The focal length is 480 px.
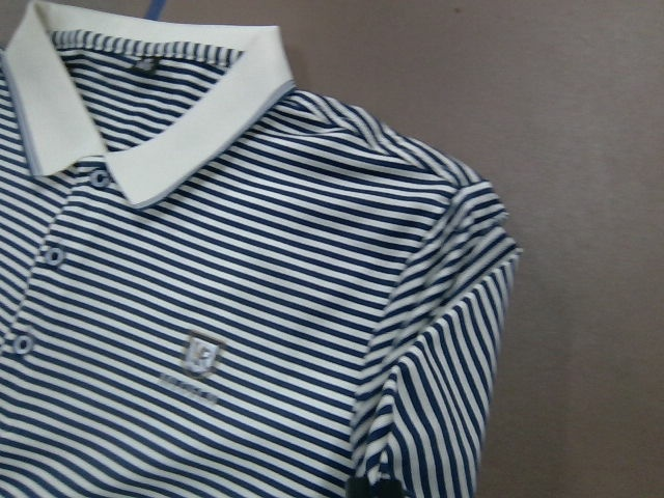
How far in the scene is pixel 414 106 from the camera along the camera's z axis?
26.2 centimetres

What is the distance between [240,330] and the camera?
0.24 m

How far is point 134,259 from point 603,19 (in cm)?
28.4

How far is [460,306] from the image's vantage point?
194mm

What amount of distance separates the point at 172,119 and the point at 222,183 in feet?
0.18

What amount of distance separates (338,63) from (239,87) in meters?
0.06

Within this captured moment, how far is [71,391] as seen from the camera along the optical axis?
0.25 m

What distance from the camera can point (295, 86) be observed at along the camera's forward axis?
26.8cm

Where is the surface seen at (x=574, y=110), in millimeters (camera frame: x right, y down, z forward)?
(124, -70, 246)

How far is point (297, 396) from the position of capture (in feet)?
0.74

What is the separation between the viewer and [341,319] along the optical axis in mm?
234

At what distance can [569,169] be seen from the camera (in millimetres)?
239

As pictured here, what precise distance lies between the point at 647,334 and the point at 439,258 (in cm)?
9.8

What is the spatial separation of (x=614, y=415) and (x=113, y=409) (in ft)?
0.77

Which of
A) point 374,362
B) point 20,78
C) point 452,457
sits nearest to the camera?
point 452,457

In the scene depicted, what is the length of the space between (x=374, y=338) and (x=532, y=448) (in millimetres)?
83

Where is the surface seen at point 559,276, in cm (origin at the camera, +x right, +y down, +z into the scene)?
(10.7, 1.4, 22.7)

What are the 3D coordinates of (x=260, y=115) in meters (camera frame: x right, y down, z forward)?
(-0.040, -0.072, 0.262)

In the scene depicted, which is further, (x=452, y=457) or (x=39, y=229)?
(x=39, y=229)

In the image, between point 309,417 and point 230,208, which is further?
point 230,208

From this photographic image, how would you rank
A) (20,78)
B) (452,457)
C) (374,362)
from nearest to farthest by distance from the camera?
(452,457) → (374,362) → (20,78)

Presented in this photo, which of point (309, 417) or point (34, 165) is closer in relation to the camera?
point (309, 417)

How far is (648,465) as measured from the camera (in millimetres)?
201
